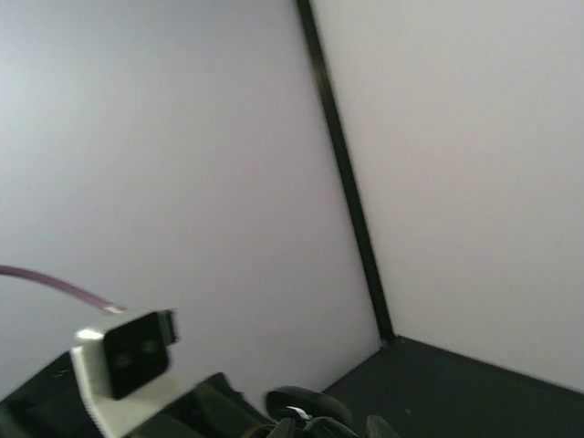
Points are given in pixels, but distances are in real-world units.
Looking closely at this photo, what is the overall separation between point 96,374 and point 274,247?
2.159ft

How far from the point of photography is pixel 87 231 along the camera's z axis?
683 mm

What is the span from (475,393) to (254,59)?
79.6 cm

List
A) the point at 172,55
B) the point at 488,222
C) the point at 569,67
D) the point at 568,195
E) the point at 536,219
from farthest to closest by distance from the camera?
the point at 172,55 > the point at 488,222 > the point at 536,219 > the point at 568,195 > the point at 569,67

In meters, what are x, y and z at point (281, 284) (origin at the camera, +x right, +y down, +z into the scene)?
(-0.021, 0.145, 0.884)

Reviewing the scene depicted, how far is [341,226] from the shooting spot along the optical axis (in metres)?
0.98

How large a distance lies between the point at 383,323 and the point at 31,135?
85.7 centimetres

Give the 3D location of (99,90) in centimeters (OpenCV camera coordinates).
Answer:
(-32.4, -21.7, 68.9)

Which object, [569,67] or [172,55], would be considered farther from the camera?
[172,55]

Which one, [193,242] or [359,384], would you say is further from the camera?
[359,384]

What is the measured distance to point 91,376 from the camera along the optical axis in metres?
0.22

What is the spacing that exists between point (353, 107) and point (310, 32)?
0.649 feet

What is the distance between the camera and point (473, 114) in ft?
2.13

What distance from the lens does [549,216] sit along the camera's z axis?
601 millimetres

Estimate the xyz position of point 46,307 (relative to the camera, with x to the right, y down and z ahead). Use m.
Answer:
(-0.389, 0.140, 0.652)

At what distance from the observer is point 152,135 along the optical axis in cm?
73.6

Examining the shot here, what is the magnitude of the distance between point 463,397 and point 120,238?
0.69 meters

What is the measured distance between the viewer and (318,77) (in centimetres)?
91.1

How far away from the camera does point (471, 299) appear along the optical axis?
782 millimetres

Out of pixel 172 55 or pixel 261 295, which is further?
pixel 261 295

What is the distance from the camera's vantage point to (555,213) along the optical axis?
59.2 cm

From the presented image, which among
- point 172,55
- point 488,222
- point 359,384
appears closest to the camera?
point 488,222

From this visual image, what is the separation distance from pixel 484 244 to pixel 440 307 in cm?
21.1
